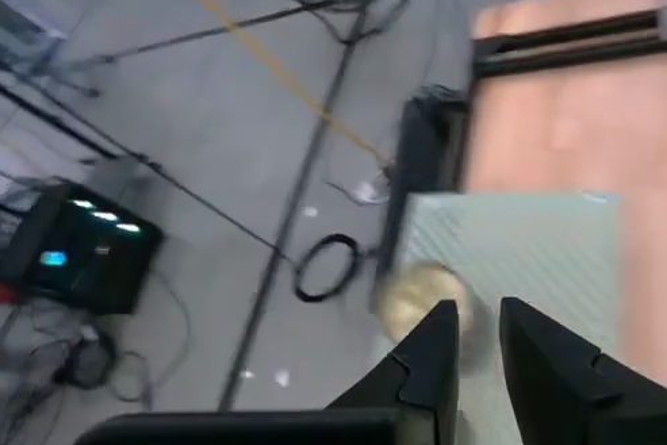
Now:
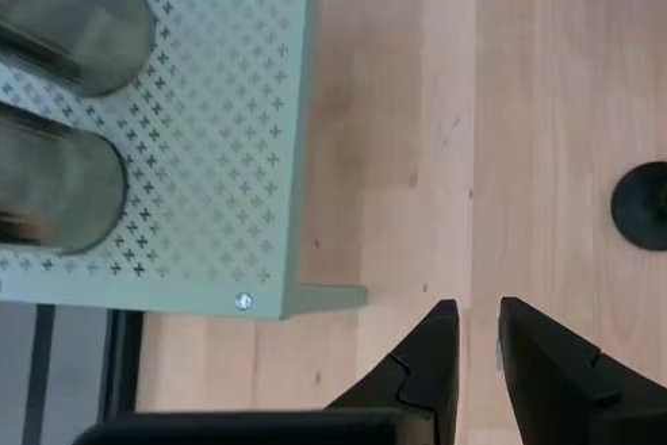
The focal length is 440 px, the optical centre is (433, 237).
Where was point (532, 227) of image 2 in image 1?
out of view
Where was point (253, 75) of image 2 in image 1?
hidden
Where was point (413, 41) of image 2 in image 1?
[651, 311]
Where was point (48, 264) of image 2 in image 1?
out of view
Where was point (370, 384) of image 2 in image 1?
on the gripper
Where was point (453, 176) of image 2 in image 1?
out of view
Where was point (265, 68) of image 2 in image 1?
hidden
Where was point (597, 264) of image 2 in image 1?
out of view
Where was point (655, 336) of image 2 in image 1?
out of view
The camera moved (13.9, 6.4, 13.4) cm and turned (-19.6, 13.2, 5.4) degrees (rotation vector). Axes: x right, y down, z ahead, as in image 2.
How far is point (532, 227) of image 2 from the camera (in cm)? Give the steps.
In image 1: out of view, so can't triangulate
Estimated depth ≈ 35.1 cm
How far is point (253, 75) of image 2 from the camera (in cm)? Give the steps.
In image 1: hidden, so can't triangulate
Estimated depth ≈ 25.0 cm
